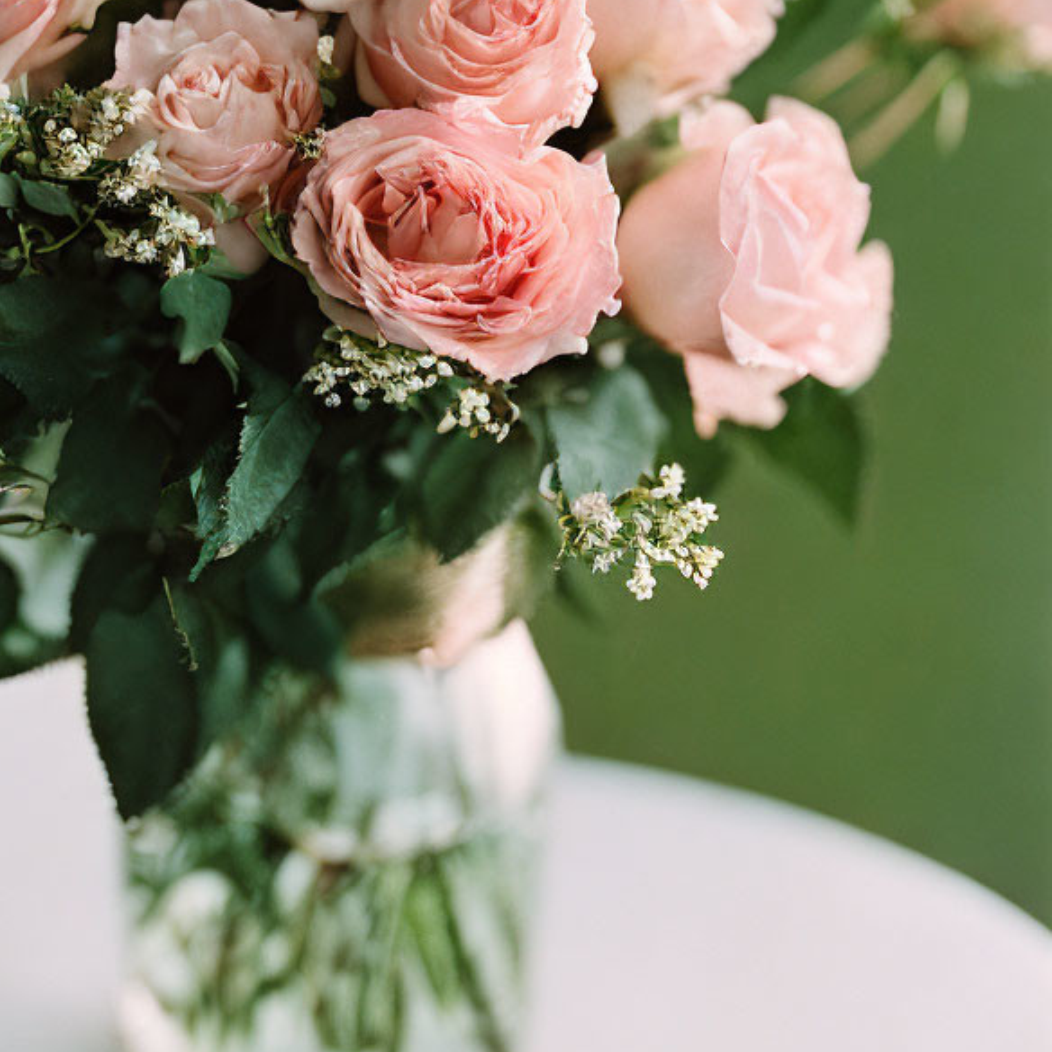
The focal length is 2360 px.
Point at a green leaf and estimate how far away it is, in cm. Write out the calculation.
Location: (141, 705)
Edges: (134, 613), (146, 809)
Apparent size = sqrt((146 - 134)^2 + (809 - 613)^2) = 196 px
True size ≈ 4.5 cm
Distance from the camera = focal length * true size / apparent size = 2360 * 4.5 / 196 = 54.2 cm
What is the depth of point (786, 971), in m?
0.702
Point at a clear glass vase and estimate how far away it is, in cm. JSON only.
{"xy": [344, 899], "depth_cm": 60.9}
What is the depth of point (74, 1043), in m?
0.664
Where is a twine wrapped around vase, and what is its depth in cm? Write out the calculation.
Location: (438, 597)
Edges: (343, 624), (541, 568)
Apparent size = sqrt((541 - 343)^2 + (624 - 568)^2) = 206 px
True size ≈ 5.0 cm
Distance from the camera = focal length * true size / apparent size = 2360 * 5.0 / 206 = 57.3 cm
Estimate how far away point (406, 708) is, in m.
0.602
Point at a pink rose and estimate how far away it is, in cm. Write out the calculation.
Location: (757, 260)
Edges: (743, 108), (771, 426)
Apparent size = sqrt((771 - 743)^2 + (426 - 108)^2) = 319 px
True size ≈ 6.9 cm
Distance from the camera = focal length * true size / apparent size = 2360 * 6.9 / 319 = 51.0 cm
